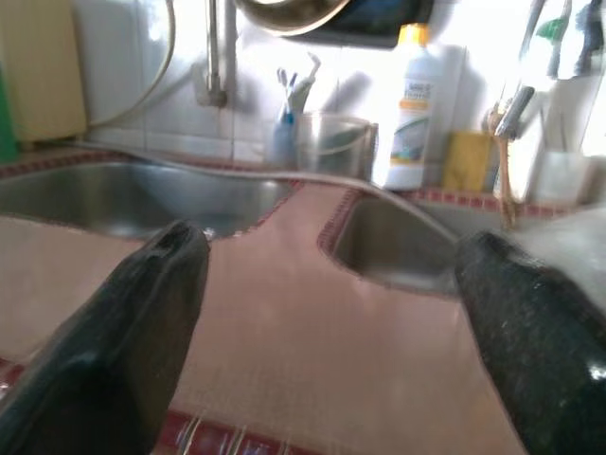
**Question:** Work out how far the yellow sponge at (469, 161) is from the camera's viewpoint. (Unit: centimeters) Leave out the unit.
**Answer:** 59.2

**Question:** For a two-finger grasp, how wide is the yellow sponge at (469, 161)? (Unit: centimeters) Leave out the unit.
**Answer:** 6.7

